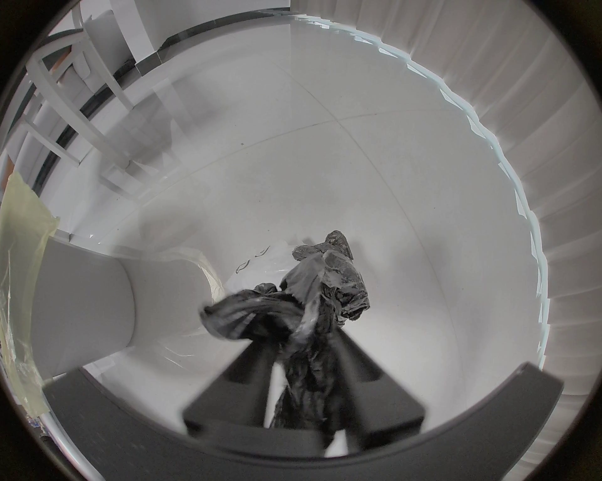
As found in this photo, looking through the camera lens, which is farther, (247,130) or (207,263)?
(247,130)

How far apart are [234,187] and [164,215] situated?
0.135 metres

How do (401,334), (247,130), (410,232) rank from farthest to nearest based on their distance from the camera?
1. (247,130)
2. (410,232)
3. (401,334)

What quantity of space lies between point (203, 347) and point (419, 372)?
341 mm

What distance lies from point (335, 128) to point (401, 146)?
0.469 ft

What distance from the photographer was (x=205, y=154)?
0.823 feet

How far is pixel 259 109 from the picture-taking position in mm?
280

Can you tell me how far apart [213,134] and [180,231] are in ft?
0.656

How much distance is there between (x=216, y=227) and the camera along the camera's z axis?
0.730ft

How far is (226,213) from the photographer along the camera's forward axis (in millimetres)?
227

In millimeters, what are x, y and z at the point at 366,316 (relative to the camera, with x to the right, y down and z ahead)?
(90, 104, 203)

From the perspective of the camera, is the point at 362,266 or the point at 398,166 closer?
the point at 362,266

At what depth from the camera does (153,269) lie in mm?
204

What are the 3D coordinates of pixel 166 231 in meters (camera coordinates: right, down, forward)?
(-0.219, -0.015, 0.218)

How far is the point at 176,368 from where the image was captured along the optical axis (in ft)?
0.565

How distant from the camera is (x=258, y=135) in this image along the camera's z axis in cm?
26.2

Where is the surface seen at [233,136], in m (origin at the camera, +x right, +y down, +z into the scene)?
(-0.128, -0.197, 0.261)

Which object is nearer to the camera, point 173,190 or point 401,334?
point 401,334

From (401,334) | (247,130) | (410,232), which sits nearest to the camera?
(401,334)

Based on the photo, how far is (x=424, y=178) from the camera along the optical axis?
10.19 inches

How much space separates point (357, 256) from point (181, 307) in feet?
0.881

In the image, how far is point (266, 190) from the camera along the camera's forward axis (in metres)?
0.237

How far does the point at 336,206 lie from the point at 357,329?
0.586 ft
